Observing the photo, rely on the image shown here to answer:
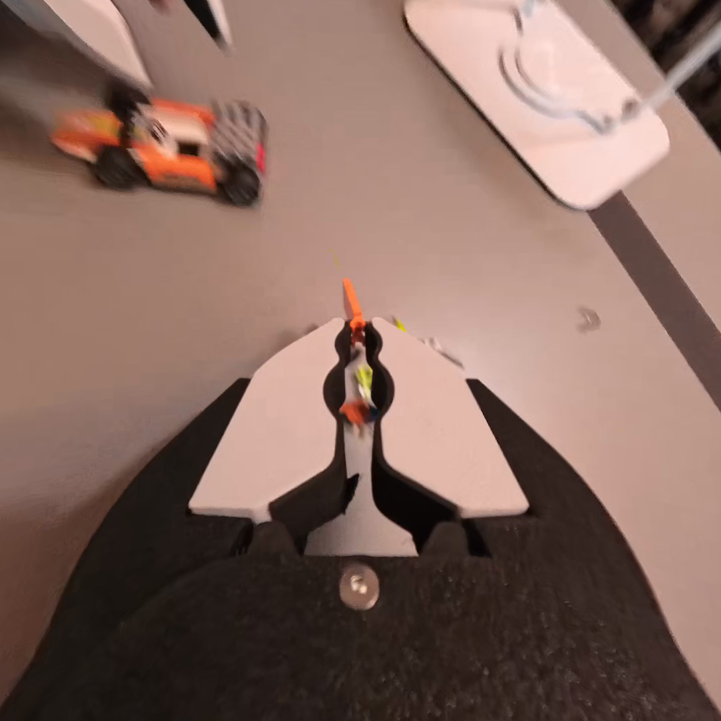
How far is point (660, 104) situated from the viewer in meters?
0.318

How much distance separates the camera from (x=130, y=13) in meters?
0.213

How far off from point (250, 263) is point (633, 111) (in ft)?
1.040

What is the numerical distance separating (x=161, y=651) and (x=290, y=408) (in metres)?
0.048

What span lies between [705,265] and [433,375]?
1.074 feet

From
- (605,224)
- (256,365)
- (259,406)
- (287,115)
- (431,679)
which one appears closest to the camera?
(431,679)

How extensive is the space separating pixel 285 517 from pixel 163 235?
18.1cm

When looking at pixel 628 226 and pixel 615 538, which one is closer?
pixel 615 538

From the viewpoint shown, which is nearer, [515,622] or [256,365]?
[515,622]

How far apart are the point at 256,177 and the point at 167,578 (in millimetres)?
188

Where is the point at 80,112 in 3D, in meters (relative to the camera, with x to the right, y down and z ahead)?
(-0.162, -0.144, 0.191)

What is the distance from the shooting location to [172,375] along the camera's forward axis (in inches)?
6.73

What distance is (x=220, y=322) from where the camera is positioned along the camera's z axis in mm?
182

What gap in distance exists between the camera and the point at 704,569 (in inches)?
8.46

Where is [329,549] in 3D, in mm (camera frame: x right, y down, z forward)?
(-15, 90, 170)

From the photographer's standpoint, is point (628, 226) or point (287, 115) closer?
point (287, 115)

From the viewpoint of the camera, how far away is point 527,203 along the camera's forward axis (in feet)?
0.825

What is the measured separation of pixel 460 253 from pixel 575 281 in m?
0.089

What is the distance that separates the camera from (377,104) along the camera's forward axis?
242mm

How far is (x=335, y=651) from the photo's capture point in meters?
0.045

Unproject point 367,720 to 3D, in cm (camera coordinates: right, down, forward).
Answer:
(0.1, 4.0, 4.1)

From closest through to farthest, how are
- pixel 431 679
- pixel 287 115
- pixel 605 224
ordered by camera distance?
1. pixel 431 679
2. pixel 287 115
3. pixel 605 224

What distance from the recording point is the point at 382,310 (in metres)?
0.205
